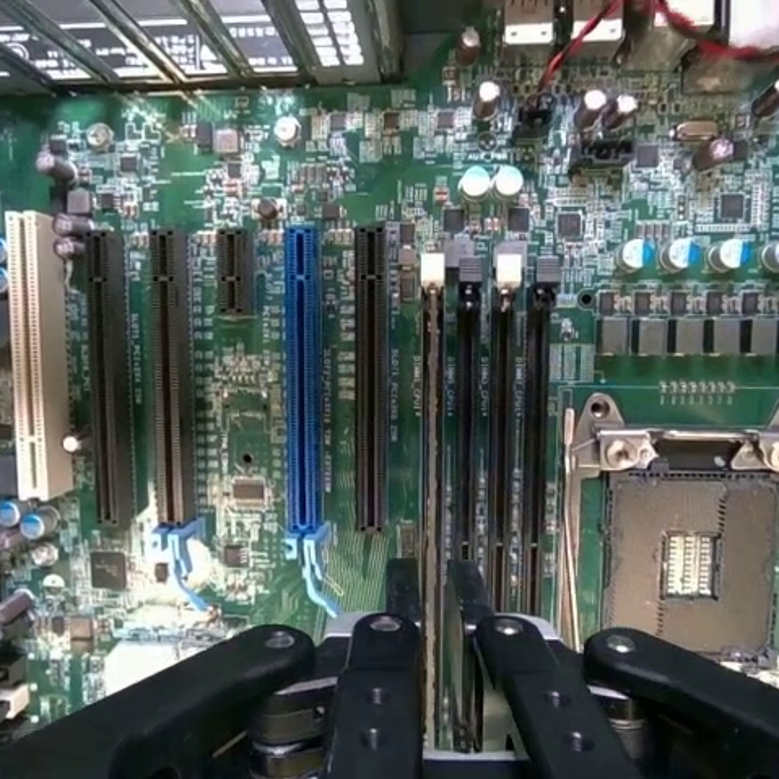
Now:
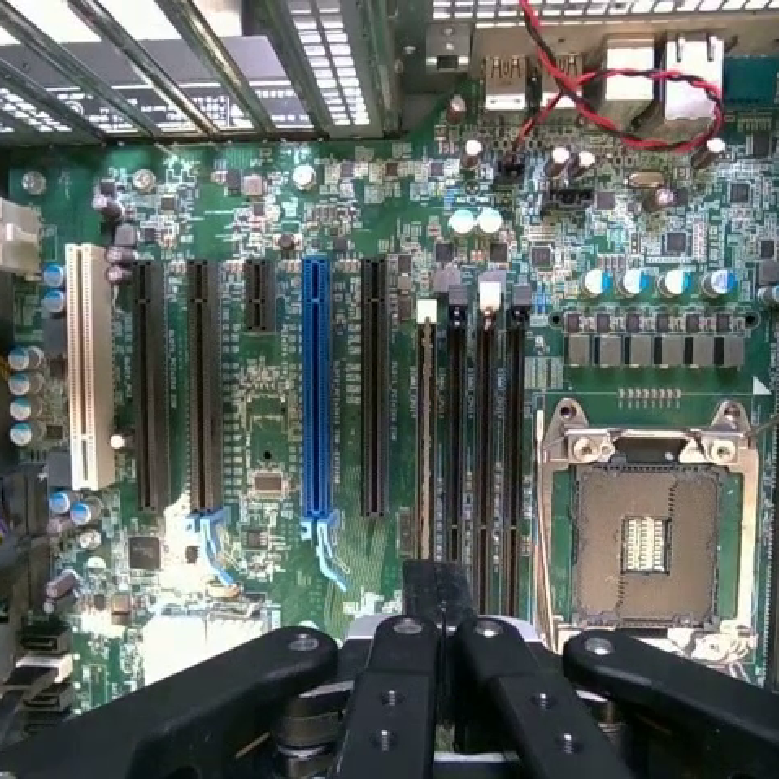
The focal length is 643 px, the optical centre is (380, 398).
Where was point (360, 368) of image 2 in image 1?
[354, 357]
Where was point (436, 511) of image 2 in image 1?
[444, 525]
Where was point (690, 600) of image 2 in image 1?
[742, 630]
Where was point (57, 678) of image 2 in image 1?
[10, 714]
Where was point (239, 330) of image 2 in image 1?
[213, 313]
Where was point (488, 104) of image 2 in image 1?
[508, 37]
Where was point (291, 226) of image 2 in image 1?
[273, 190]
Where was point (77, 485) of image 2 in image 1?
[24, 494]
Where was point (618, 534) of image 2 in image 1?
[658, 552]
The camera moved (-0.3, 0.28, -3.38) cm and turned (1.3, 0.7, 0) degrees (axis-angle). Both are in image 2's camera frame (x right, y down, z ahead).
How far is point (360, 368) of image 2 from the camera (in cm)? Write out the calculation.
In image 1: (354, 357)
Lens distortion: small
Corrected for the turn = (354, 357) rotated by (-1.3, -0.7, 0) degrees = (346, 372)
Parallax in x = 346 - 360 = -14 px
Pixels from centre = 346 - 380 = -34 px
Depth = (focal length * move right - pixels from centre * move ahead) / parallax = (643 * (-0.3) - (-34) * (-3.38)) / (-14) = (-192.9 - 114.92) / (-14) = -307.82 / (-14) = 22.0 cm
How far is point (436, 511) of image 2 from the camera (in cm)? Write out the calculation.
In image 1: (444, 525)
Lens distortion: small
Corrected for the turn = (444, 525) rotated by (-1.3, -0.7, 0) degrees = (436, 540)
Parallax in y = 540 - 511 = 29 px
Pixels from centre = 540 - 398 = 142 px
Depth = (focal length * move down - pixels from centre * move ahead) / parallax = (643 * 0.28 - 142 * (-3.38)) / 29 = (180.04 - (-479.96)) / 29 = 660 / 29 = 22.8 cm
